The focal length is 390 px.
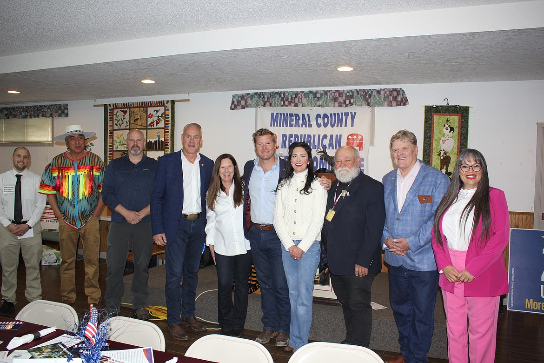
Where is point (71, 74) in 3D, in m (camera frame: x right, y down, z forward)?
(-2.60, -1.38, 5.11)

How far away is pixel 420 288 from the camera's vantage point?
9.32ft

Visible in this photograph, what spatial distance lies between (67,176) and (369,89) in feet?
13.1

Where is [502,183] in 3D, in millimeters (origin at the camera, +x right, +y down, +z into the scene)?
(3012, 21, 5137)

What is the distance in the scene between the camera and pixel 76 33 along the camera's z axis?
407 centimetres

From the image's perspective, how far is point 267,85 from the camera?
564 centimetres

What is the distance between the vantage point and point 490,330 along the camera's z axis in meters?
2.53

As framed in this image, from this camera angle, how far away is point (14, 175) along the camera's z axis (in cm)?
436

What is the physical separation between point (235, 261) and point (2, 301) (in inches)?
114

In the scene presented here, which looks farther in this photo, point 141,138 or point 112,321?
point 141,138

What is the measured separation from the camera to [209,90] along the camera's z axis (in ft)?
20.1

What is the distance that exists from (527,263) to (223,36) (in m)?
4.17

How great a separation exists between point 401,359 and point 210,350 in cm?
179

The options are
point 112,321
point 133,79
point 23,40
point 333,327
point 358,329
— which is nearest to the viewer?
point 112,321

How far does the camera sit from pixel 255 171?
11.0 ft

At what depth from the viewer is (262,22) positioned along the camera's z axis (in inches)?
145

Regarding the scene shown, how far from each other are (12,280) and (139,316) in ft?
5.23

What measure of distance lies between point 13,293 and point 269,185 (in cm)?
323

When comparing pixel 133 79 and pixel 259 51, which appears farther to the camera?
pixel 133 79

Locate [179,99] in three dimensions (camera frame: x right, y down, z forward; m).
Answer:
(-1.54, -1.36, 6.54)

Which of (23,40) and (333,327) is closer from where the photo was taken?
(333,327)

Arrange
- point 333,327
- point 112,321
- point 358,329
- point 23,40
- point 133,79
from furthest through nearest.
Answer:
point 133,79, point 23,40, point 333,327, point 358,329, point 112,321

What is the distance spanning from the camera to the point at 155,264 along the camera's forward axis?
19.5ft
